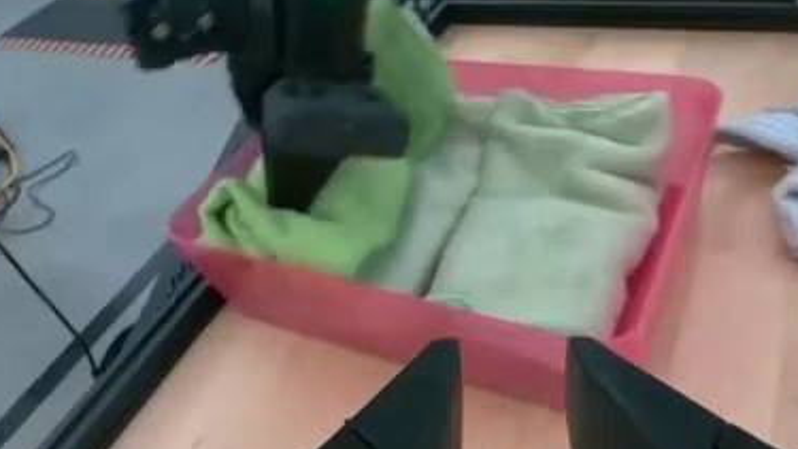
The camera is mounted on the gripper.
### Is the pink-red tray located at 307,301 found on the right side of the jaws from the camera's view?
Nope.

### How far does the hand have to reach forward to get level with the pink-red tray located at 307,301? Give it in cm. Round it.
22 centimeters along the approach axis.

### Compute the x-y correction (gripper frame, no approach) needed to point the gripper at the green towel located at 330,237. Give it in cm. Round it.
The sideways and vertical offset from the gripper's axis to the green towel located at 330,237 is 7 centimeters to the left and 5 centimeters down.

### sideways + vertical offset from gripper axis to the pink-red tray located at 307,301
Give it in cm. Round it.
It's 8 centimeters to the left and 9 centimeters down.

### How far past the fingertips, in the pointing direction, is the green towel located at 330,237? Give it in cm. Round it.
23 centimeters.

